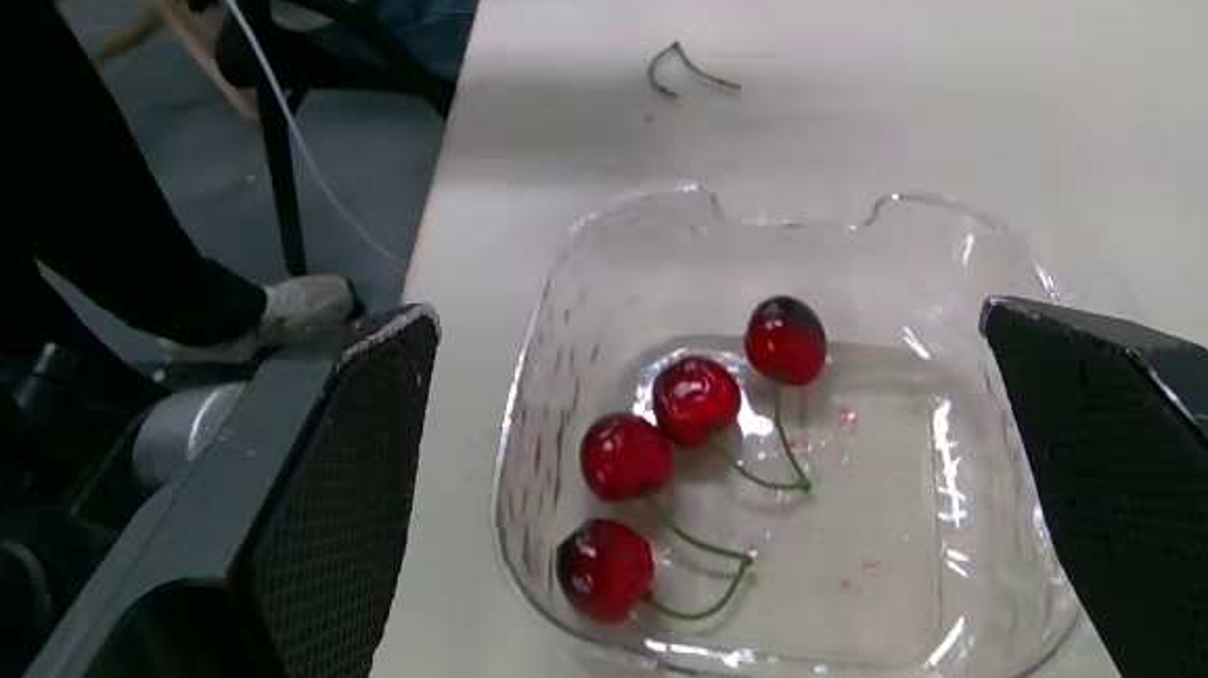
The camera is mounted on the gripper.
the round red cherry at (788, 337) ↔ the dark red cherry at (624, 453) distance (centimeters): 7.1
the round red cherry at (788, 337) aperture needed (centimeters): 2.8
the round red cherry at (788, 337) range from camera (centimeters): 29.2
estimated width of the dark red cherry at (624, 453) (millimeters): 31
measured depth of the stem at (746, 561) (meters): 0.268
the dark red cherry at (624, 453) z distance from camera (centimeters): 26.9
